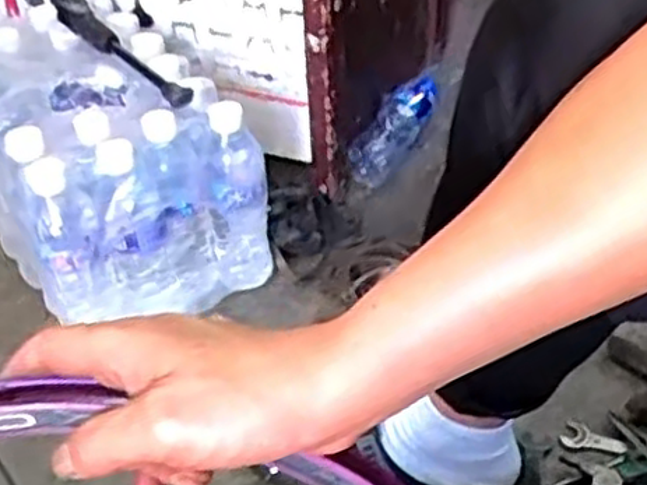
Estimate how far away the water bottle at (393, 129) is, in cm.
120.4
